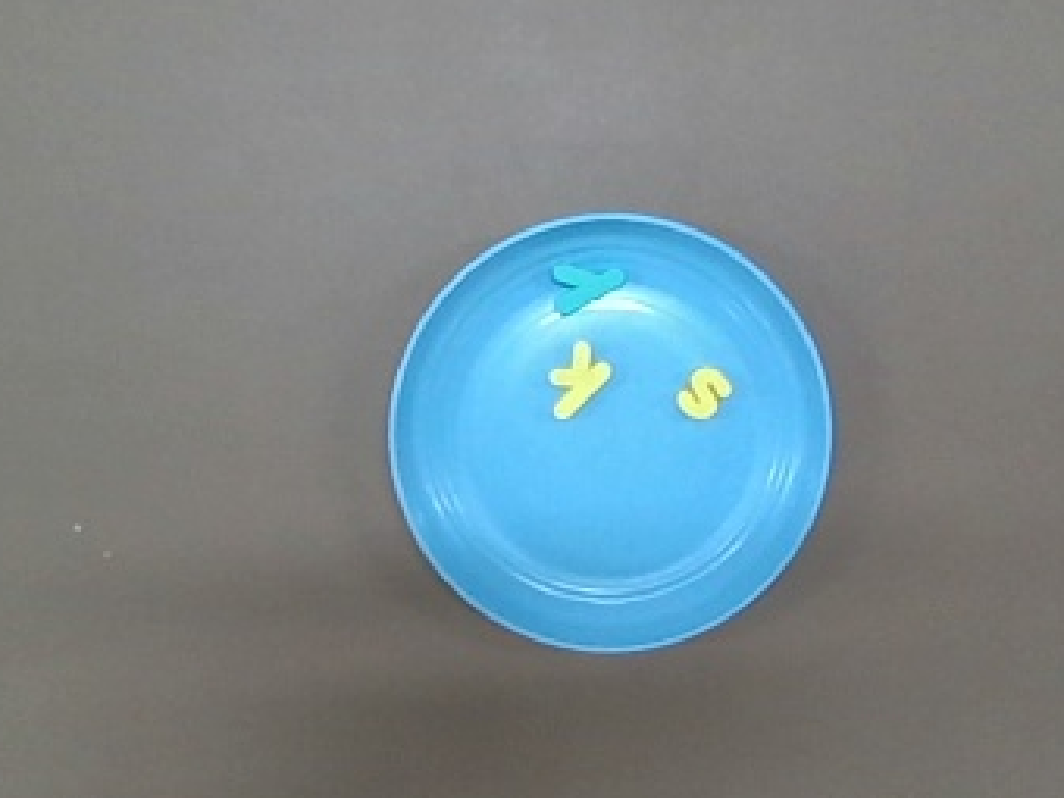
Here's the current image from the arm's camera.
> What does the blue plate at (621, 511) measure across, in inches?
Close to 7.8 inches.
